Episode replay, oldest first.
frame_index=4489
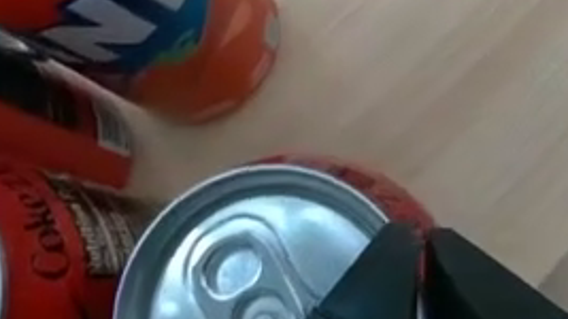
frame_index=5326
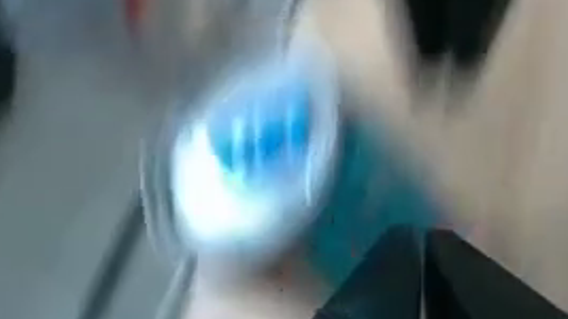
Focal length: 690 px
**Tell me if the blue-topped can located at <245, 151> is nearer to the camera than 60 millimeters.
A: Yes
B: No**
B

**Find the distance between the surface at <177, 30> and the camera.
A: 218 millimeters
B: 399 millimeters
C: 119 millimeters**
A

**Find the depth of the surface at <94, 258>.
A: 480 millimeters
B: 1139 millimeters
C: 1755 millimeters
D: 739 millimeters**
C

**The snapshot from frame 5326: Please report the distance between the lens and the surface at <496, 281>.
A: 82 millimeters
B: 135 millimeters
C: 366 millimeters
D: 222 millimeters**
A

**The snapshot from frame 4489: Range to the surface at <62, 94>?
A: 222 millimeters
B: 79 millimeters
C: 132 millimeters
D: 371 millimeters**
A

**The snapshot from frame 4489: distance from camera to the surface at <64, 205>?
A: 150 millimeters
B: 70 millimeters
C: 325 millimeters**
A

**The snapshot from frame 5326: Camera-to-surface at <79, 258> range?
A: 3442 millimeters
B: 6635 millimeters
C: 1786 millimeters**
C

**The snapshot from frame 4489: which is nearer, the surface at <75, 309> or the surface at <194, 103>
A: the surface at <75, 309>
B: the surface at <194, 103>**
A

